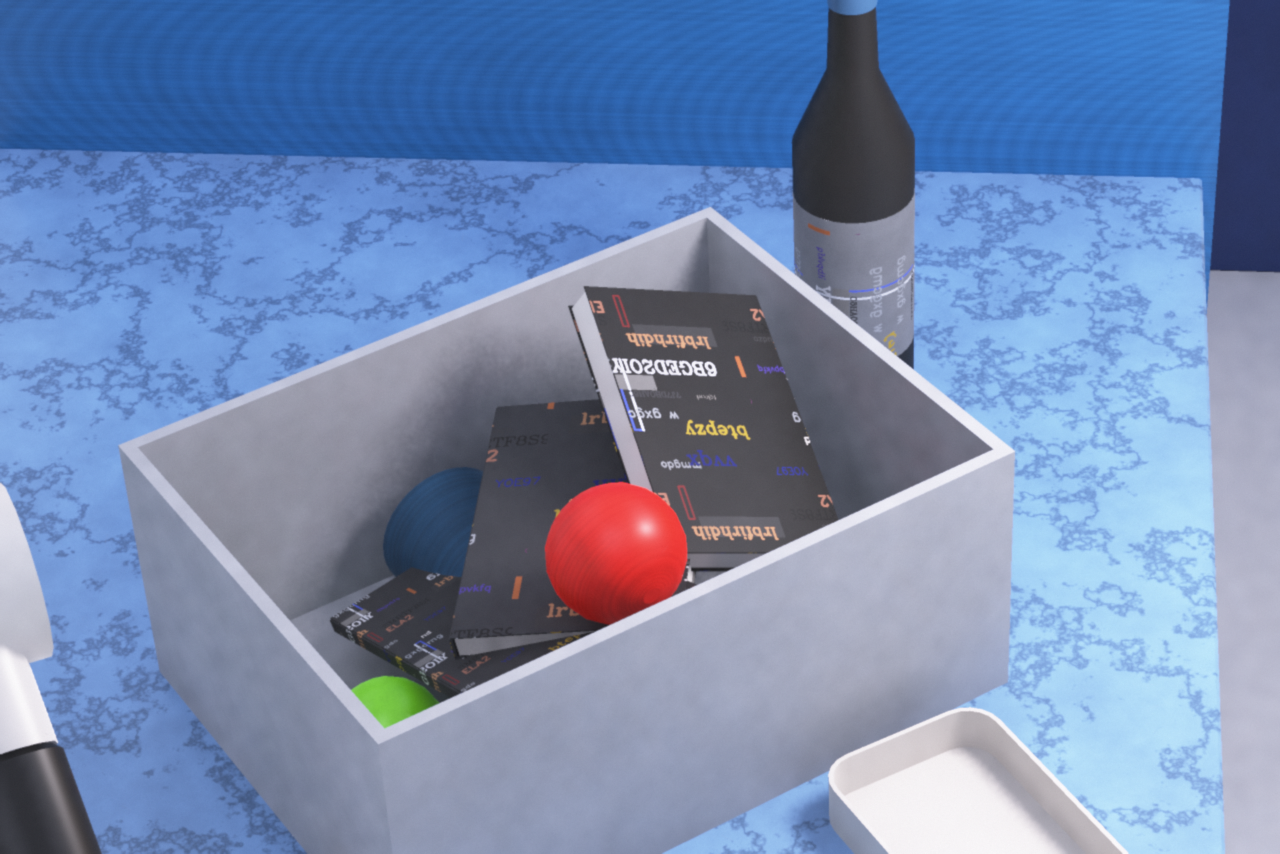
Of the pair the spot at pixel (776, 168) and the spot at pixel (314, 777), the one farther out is the spot at pixel (776, 168).
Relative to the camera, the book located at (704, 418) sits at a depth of 6 feet.
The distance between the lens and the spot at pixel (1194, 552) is 6 feet.
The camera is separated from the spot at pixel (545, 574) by 6 feet.
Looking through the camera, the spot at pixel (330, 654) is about 6 feet away.
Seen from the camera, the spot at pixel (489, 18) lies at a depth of 7 feet.
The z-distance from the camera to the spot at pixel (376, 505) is 6 feet.
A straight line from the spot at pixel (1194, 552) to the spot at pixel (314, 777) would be 2 feet long.
